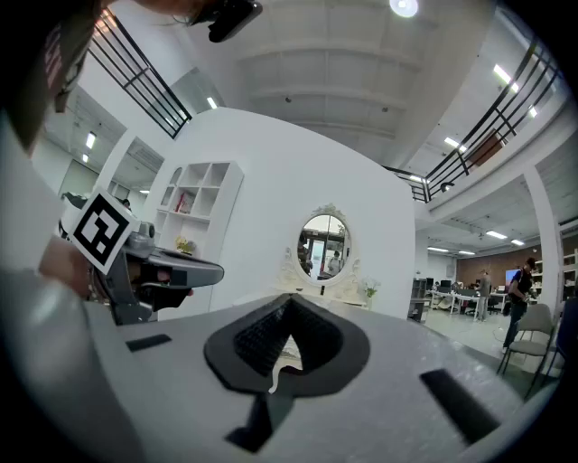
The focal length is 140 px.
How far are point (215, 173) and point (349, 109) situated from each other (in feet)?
15.436

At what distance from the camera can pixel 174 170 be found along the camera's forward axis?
52.87 inches

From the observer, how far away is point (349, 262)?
1042 millimetres

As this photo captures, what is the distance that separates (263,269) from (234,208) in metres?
0.692

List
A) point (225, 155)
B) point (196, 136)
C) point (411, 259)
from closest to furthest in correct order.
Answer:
point (411, 259) → point (225, 155) → point (196, 136)

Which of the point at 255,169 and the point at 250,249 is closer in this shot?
the point at 250,249

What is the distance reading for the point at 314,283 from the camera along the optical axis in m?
1.038

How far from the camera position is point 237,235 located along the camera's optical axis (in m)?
1.275

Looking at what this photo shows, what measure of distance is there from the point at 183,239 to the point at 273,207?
3.092ft

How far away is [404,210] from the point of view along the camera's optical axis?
1.145 m

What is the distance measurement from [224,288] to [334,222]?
47.63 inches

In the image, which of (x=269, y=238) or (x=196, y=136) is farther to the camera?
(x=196, y=136)

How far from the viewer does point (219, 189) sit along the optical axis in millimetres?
1162

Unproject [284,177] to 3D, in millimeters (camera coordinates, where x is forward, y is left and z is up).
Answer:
(1359, 65, 520)

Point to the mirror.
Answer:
(324,243)

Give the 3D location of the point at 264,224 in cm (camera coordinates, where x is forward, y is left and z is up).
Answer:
(125.6, 25.3, 3.0)

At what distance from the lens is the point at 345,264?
3.550 ft

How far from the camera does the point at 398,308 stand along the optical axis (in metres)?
0.923
